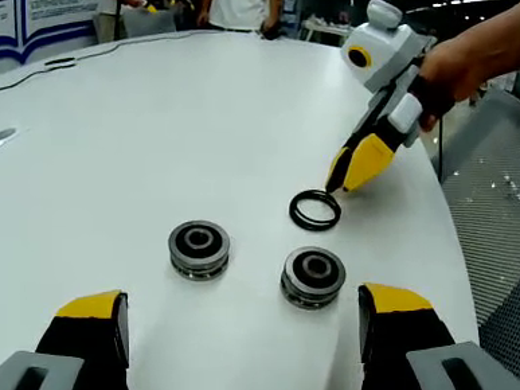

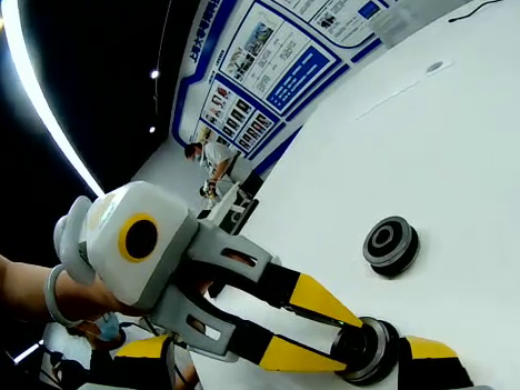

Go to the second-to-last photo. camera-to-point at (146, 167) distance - 11.0 inches
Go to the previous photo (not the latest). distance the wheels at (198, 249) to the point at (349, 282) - 4.4 inches
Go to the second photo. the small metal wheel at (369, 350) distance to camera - 3.8 inches
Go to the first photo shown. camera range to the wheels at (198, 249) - 7.1 inches
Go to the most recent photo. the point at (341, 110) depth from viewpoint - 24.9 inches
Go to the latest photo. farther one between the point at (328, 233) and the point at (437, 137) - the point at (328, 233)
